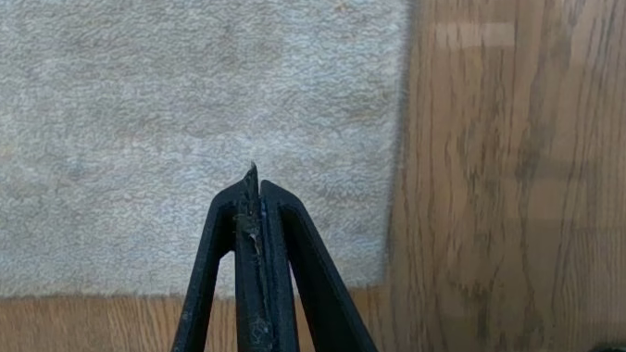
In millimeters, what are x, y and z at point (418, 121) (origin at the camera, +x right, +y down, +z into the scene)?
(77, -40, 482)

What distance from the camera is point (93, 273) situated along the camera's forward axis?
465 millimetres

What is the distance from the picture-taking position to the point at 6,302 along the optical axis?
47.3cm

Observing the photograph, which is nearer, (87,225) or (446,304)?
(87,225)

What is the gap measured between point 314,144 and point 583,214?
0.754 feet

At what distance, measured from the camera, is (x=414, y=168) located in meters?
0.493

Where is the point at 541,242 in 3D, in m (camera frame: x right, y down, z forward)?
(0.183, 0.056, 0.527)

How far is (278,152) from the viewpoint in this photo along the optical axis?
45.8cm

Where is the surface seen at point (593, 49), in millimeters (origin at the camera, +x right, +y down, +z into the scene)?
(197, -89, 484)

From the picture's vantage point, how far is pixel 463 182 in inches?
19.77

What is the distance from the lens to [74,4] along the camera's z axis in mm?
409

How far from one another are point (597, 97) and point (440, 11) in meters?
0.138

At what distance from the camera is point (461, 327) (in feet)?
1.780

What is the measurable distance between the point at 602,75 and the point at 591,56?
0.057ft

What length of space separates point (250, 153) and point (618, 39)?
0.275 metres

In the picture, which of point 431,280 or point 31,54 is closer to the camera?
point 31,54

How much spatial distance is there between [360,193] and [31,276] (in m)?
0.275

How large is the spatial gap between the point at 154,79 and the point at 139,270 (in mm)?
153

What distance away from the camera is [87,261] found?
46.1 centimetres

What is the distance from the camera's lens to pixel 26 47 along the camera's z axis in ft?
1.352

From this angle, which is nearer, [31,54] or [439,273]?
[31,54]
